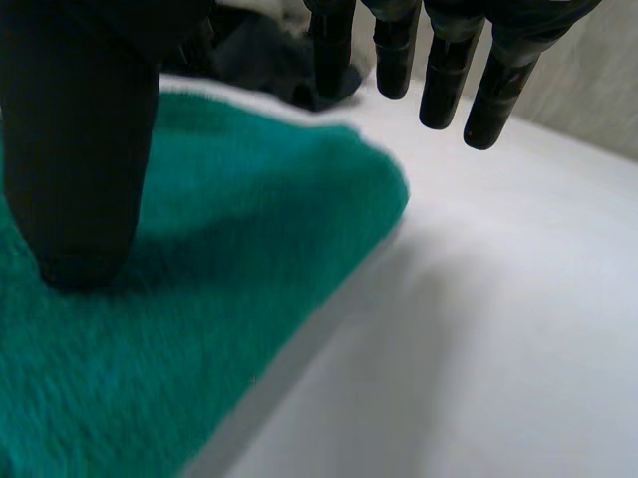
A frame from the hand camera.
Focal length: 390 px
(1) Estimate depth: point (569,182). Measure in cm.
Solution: 37.9 cm.
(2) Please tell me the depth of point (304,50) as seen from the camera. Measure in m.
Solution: 0.444 m.
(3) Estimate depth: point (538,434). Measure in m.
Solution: 0.143 m.
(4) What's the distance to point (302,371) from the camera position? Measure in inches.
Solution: 5.7 in.
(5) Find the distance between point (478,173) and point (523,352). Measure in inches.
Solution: 8.1 in.
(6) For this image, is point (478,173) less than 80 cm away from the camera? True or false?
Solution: True.
